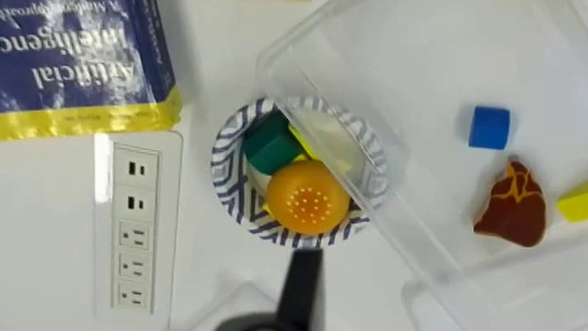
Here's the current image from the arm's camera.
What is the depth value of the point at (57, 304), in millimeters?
717 mm from the camera.

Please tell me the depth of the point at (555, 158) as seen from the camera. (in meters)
Its depth is about 0.564 m.

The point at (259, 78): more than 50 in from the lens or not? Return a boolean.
false

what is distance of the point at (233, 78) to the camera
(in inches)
Approximately 22.4 in.

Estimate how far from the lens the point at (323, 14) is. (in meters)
Estimated at 0.532 m.

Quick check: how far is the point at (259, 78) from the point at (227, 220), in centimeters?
Straight line: 15.0 cm.

